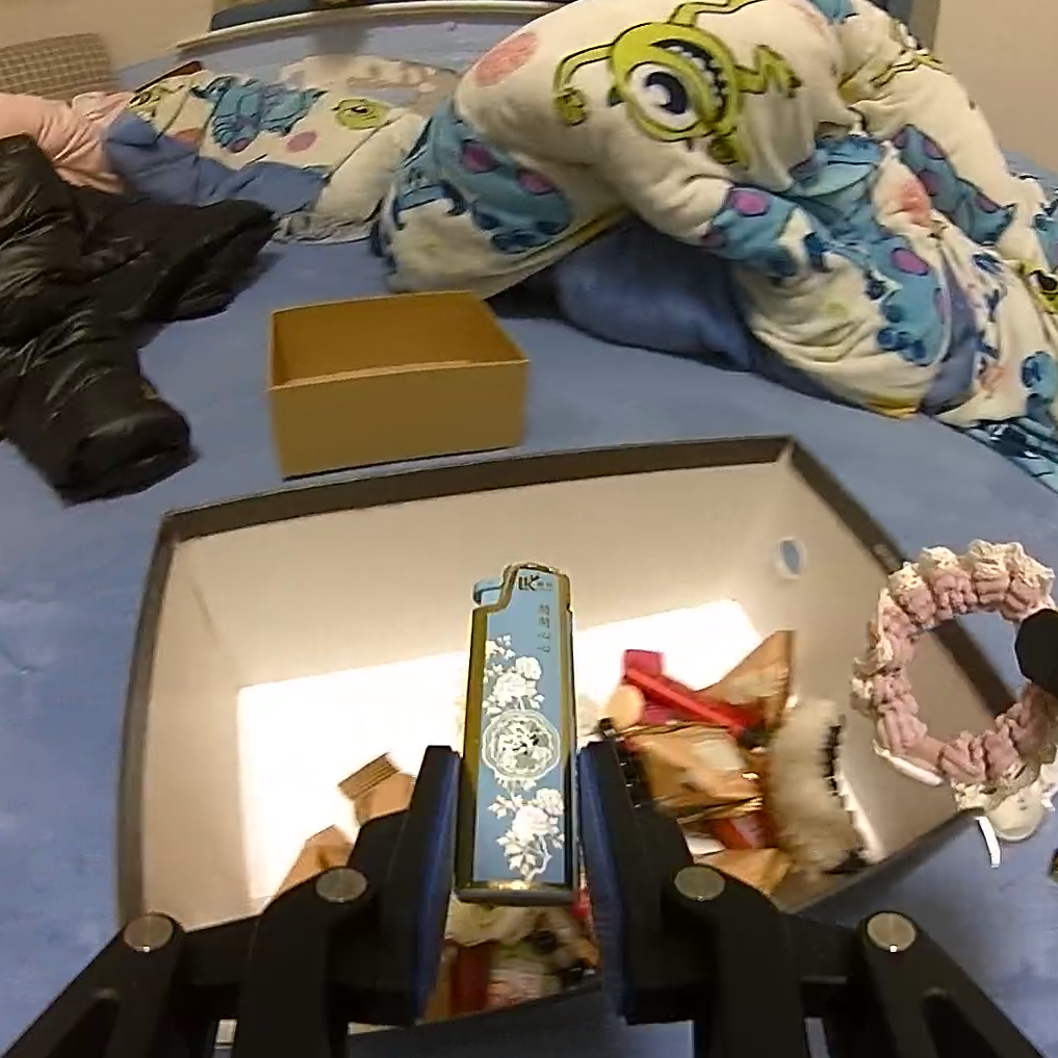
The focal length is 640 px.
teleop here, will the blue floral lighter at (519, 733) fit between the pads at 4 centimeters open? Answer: Yes.
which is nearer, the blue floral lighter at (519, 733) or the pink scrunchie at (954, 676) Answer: The blue floral lighter, it seems.
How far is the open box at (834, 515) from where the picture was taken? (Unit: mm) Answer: 285 millimeters from the camera.
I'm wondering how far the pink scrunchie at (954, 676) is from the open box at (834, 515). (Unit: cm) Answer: Estimated: 10.1 centimeters.
